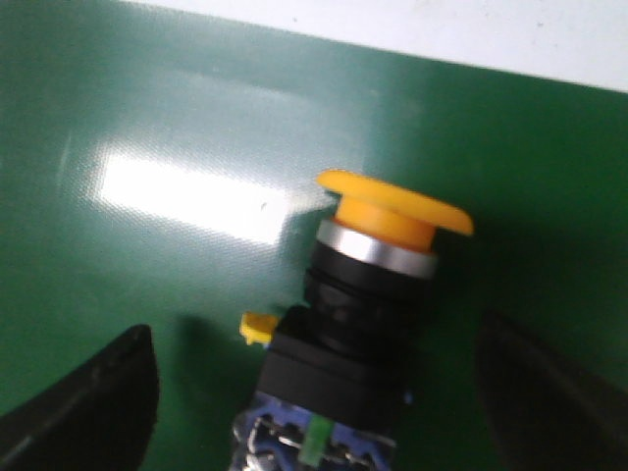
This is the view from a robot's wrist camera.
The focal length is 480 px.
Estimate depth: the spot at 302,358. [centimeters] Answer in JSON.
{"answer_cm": 10.6}
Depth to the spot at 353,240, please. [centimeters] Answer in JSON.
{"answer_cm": 10.9}
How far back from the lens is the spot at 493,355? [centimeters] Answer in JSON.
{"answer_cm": 10.8}
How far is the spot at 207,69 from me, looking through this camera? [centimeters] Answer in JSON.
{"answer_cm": 14.3}
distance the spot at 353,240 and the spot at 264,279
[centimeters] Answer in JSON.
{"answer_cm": 4.0}
